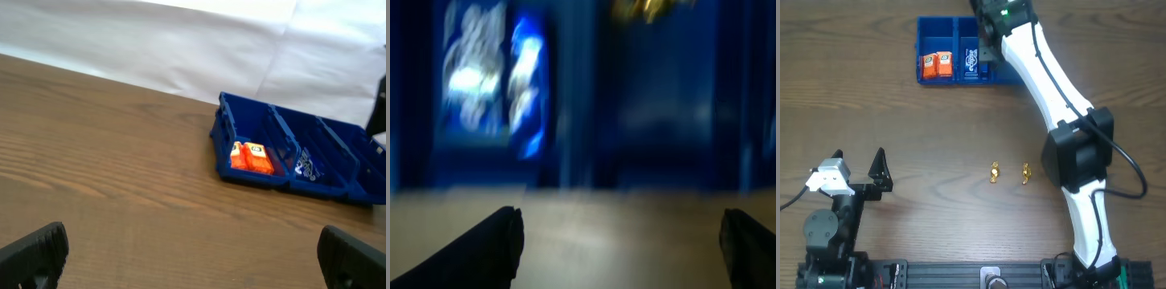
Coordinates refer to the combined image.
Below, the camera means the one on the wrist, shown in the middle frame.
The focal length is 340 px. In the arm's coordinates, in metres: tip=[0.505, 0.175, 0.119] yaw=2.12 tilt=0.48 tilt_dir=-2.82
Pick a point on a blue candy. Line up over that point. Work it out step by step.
Blue candy: at (493, 72)
Going straight down, the gripper lands at: (604, 147)
Offset right in the picture: about -0.065 m
Offset up in the picture: about 0.046 m
Picture right, in the arm's axes = (cos(yaw), sin(yaw)) = (cos(2.12), sin(2.12)) = (-0.522, 0.853)
Picture up, in the arm's axes = (-sin(yaw), cos(yaw)) = (-0.853, -0.522)
Move = offset right * picture right + offset up * picture up = -0.065 * (-0.522, 0.853) + 0.046 * (-0.853, -0.522) = (-0.005, -0.079) m
Target = tip + move = (0.505, 0.175) + (-0.005, -0.079) = (0.500, 0.096) m
Distance to move = sqrt((-0.005)^2 + (-0.079)^2) = 0.079 m
Lined up to begin with (within 0.02 m)? 0.079 >= 0.02, so no
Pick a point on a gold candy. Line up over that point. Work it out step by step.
Gold candy: at (652, 1)
Going straight down, the gripper lands at: (604, 147)
Offset right in the picture: about 0.028 m
Offset up in the picture: about 0.095 m
Picture right, in the arm's axes = (cos(yaw), sin(yaw)) = (cos(2.12), sin(2.12)) = (-0.522, 0.853)
Picture up, in the arm's axes = (-sin(yaw), cos(yaw)) = (-0.853, -0.522)
Move = offset right * picture right + offset up * picture up = 0.028 * (-0.522, 0.853) + 0.095 * (-0.853, -0.522) = (-0.096, -0.026) m
Target = tip + move = (0.505, 0.175) + (-0.096, -0.026) = (0.409, 0.149) m
Distance to move = sqrt((-0.096)^2 + (-0.026)^2) = 0.099 m
Lined up to begin with (within 0.02 m)? 0.099 >= 0.02, so no
